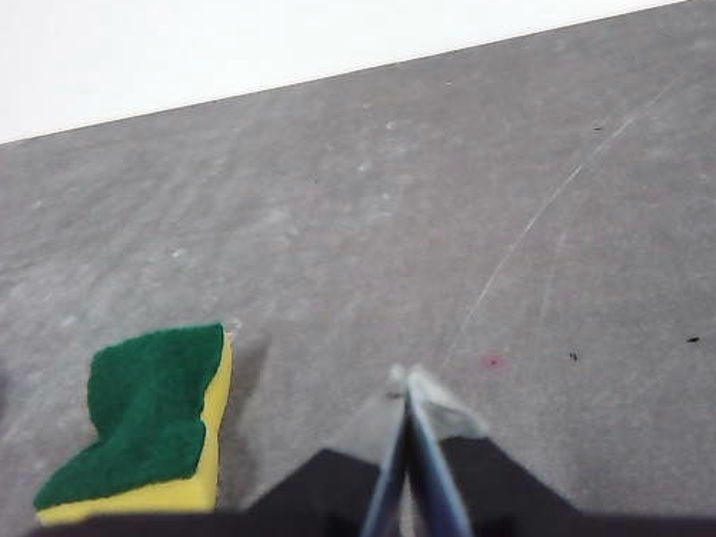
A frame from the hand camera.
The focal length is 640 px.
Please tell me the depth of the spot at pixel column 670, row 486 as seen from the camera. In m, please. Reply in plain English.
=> The spot at pixel column 670, row 486 lies at roughly 0.227 metres from the camera.
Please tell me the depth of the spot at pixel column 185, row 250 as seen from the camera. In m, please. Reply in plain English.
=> The spot at pixel column 185, row 250 lies at roughly 0.484 metres from the camera.
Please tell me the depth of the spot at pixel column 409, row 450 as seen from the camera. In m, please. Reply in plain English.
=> The spot at pixel column 409, row 450 lies at roughly 0.118 metres from the camera.
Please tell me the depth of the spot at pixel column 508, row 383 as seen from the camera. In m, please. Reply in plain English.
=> The spot at pixel column 508, row 383 lies at roughly 0.290 metres from the camera.
